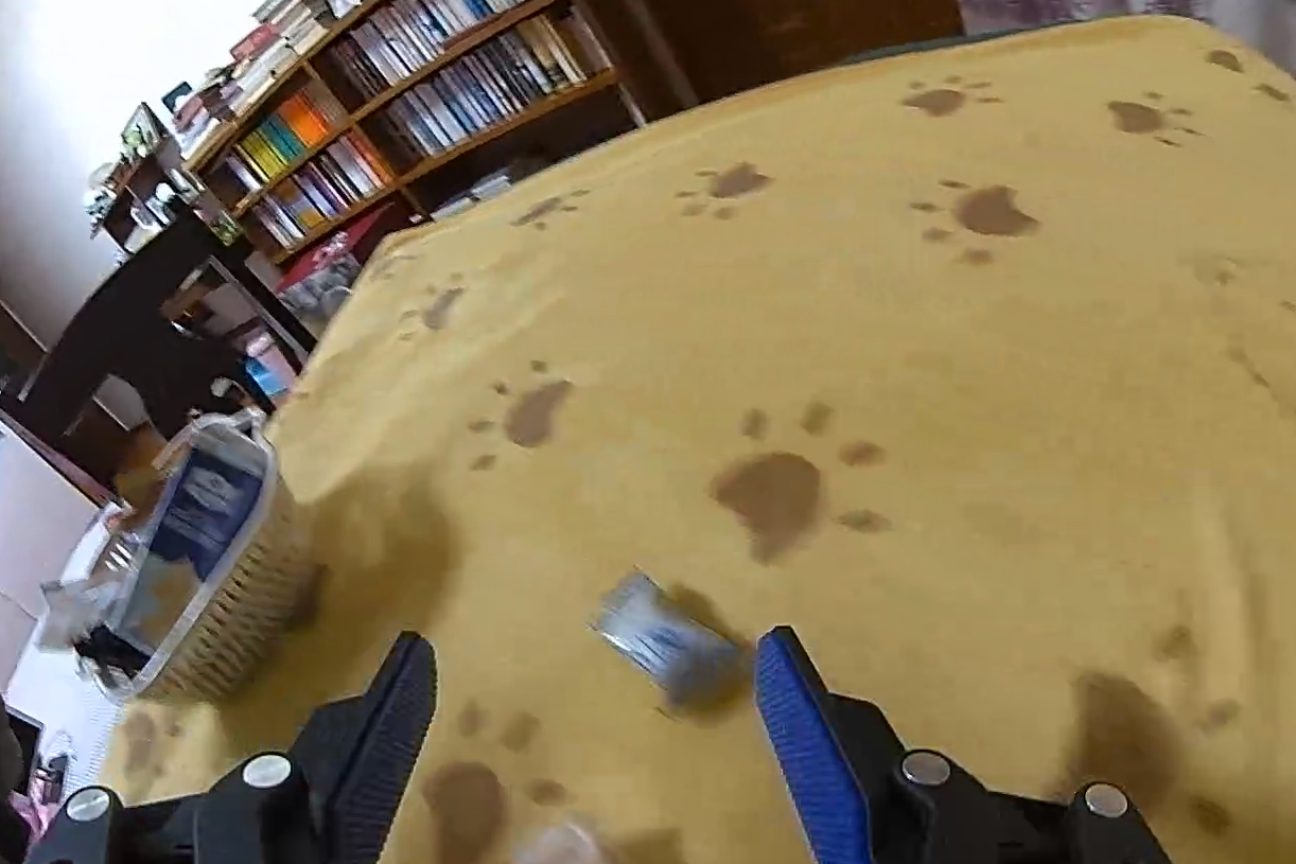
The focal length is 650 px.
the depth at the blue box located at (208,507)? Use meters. 0.287 meters
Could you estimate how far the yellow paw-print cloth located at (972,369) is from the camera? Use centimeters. 20.9 centimeters
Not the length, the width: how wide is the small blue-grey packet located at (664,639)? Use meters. 0.022 meters
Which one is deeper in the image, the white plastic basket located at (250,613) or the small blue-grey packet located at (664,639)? the white plastic basket
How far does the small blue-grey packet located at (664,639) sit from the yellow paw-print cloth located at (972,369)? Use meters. 0.148 meters
